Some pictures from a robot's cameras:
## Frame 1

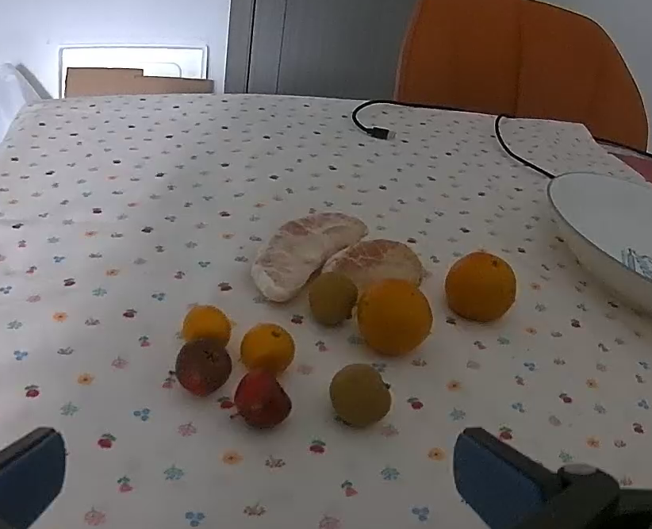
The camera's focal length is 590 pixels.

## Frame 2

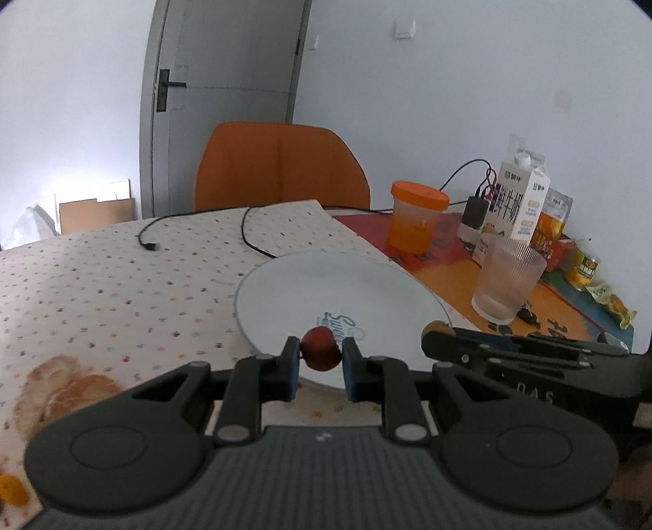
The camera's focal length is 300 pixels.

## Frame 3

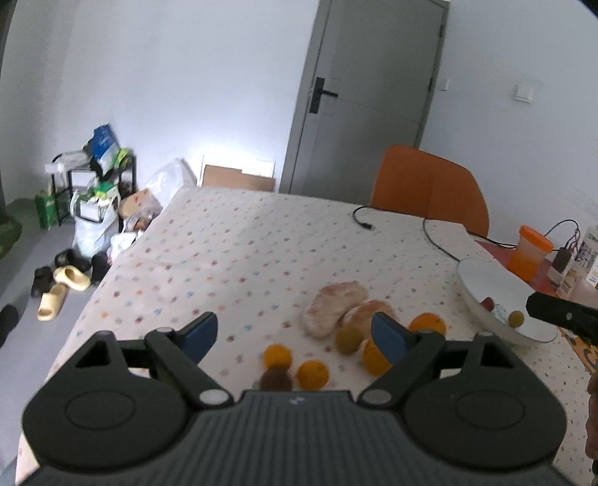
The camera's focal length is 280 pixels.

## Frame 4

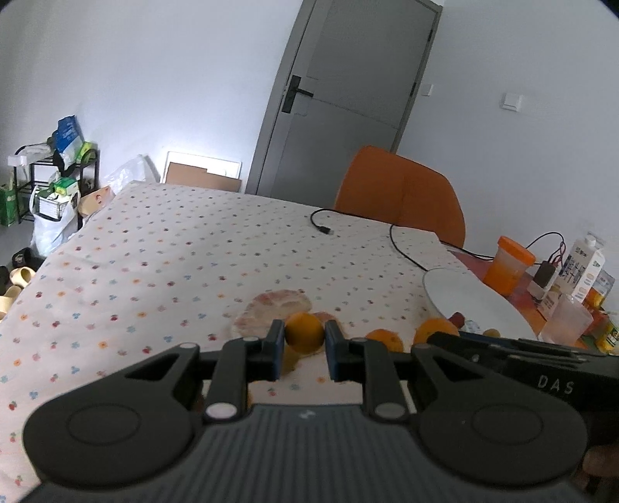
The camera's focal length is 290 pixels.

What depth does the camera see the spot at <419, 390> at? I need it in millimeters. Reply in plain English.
The camera is 80mm from the spot at <419, 390>.
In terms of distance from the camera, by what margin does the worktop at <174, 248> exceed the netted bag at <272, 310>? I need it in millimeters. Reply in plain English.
The worktop at <174, 248> sits 67mm further back.
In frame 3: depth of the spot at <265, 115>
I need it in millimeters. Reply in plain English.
1561mm or so.
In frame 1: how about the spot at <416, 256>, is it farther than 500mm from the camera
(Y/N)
N
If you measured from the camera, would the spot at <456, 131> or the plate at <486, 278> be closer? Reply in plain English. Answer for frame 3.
The plate at <486, 278> is nearer the lens.
